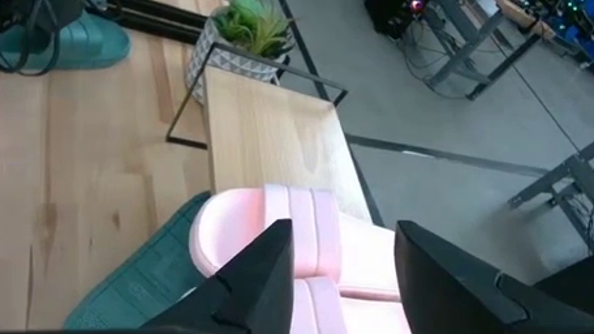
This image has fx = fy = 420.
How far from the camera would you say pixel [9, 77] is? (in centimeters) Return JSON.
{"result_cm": 54.9}

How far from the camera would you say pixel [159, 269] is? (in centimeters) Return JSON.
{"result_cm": 43.8}

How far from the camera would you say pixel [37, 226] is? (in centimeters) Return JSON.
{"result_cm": 45.7}

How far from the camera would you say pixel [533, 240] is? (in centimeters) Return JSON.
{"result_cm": 276.1}

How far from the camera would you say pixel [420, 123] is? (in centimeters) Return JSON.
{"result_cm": 297.0}

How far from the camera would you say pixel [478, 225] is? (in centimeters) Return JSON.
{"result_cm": 254.9}

